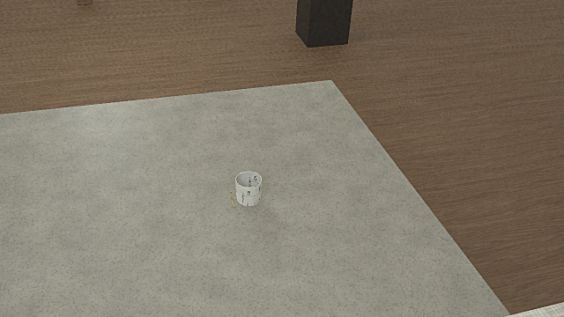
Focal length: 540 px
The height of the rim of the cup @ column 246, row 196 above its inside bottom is 4.6 cm.
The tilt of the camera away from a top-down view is 54 deg.
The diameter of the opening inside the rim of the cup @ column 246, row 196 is 5.5 cm.
